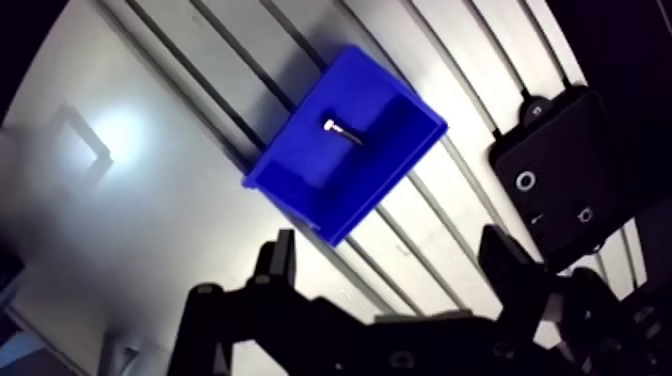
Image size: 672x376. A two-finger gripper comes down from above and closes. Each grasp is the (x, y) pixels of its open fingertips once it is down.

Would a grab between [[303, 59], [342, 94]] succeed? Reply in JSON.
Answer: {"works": true}

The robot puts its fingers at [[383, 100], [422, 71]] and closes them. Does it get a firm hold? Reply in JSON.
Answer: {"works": true}

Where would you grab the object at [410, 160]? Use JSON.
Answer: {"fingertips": [[284, 81], [312, 135]]}

